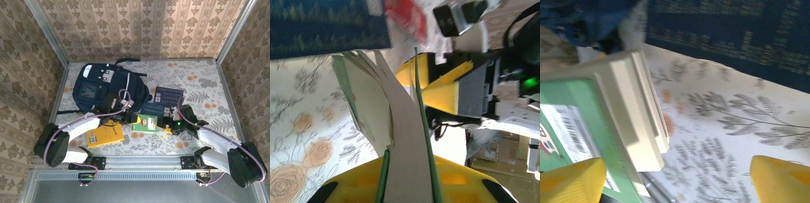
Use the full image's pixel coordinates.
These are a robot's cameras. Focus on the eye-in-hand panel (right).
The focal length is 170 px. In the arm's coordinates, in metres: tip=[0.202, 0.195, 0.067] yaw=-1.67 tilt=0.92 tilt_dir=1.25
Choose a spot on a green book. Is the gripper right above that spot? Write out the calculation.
Green book: pixel (595, 143)
Spot straight below the gripper: (739, 132)
Error right in the image ≈ -0.030 m
Error up in the image ≈ 0.013 m (measured parallel to the ground, though from here the point appears below the landing spot)
Image right, in the arm's axes = (cos(yaw), sin(yaw)) = (cos(-1.67), sin(-1.67)) = (-0.099, -0.995)
Image up, in the arm's axes = (-sin(yaw), cos(yaw)) = (0.995, -0.099)
Move = error right · image right + error up · image up = -0.030 · (-0.099, -0.995) + 0.013 · (0.995, -0.099) = (0.016, 0.029) m
New position = tip + move = (0.202, 0.195) + (0.016, 0.029) = (0.218, 0.224) m
Length of the move = √(0.016² + 0.029²) = 0.033 m
Lined up (within 0.02 m)? 0.033 ≥ 0.02, so no
